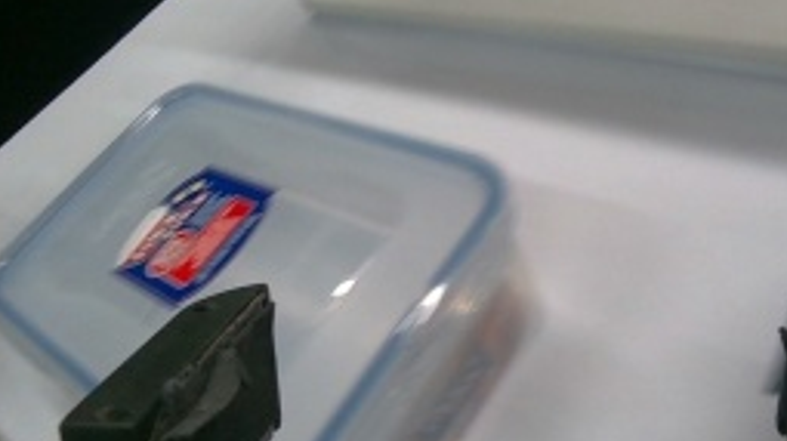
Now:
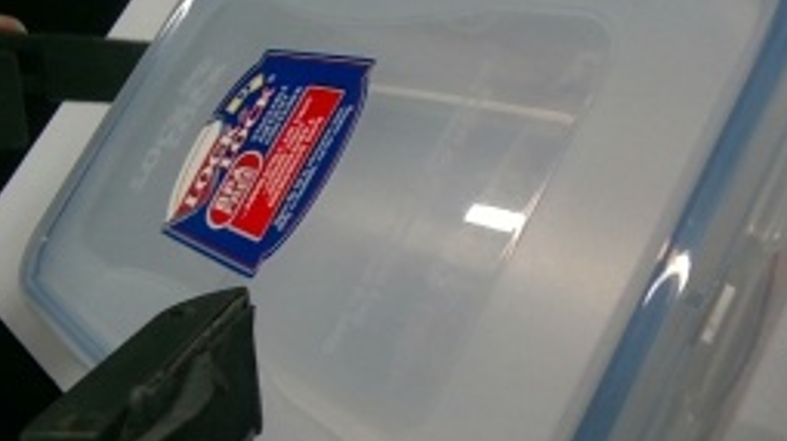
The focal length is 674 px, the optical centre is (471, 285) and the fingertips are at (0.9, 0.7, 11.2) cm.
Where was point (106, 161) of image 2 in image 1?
[69, 216]
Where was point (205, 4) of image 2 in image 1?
[166, 117]
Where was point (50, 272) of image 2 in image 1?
[11, 289]
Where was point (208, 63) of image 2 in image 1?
[162, 163]
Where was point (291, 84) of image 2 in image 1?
[222, 191]
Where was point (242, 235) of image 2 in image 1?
[171, 284]
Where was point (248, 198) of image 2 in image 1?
[180, 260]
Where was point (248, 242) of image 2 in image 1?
[175, 288]
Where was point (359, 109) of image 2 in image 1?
[265, 216]
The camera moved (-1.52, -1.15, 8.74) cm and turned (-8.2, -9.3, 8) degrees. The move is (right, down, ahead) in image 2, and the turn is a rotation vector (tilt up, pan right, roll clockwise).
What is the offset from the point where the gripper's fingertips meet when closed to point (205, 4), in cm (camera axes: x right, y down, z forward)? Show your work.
Match in image 1: (166, 117)
Lens distortion: small
Without the rotation = (166, 117) rotated by (8.2, 9.3, -8) degrees = (254, 61)
Disparity in y = 61 − 4 = 57 px
Pixels from centre = 61 − 285 = -224 px
Depth = (focal length × move down − pixels from centre × move ahead) ÷ disparity = (674 × (-1.15) − (-224) × 8.74) ÷ 57 = (-775.1 − (-1957.76)) ÷ 57 = 1182.66 ÷ 57 = 20.7 cm
Right of the camera = (x − centre x) × depth ÷ focal length = (205 − 471) × 20.7 ÷ 674 = -8.2 cm
Down from the camera = (y − centre y) × depth ÷ focal length = (4 − 285) × 20.7 ÷ 674 = -8.6 cm
Offset = (right, down, depth) − fingertips = (-8.2, -8.6, 20.7) − (0.9, 0.7, 11.2) = (-9.1, -9.3, 9.5) cm
Between the fingers? no
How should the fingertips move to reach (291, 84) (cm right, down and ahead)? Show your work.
Match in image 1: (222, 191)
Lens distortion: small
Without the rotation = (222, 191) rotated by (8.2, 9.3, -8) degrees = (318, 125)
Disparity in y = 125 − 84 = 41 px
Pixels from centre = 125 − 285 = -160 px
Depth = (focal length × move down − pixels from centre × move ahead) ÷ disparity = (674 × (-1.15) − (-160) × 8.74) ÷ 41 = (-775.1 − (-1398.4)) ÷ 41 = 623.3 ÷ 41 = 15.2 cm
Right of the camera = (x − centre x) × depth ÷ focal length = (291 − 471) × 15.2 ÷ 674 = -4.1 cm
Down from the camera = (y − centre y) × depth ÷ focal length = (84 − 285) × 15.2 ÷ 674 = -4.5 cm
Offset = (right, down, depth) − fingertips = (-4.1, -4.5, 15.2) − (0.9, 0.7, 11.2) = (-5.0, -5.2, 4.0) cm
Between the fingers? no
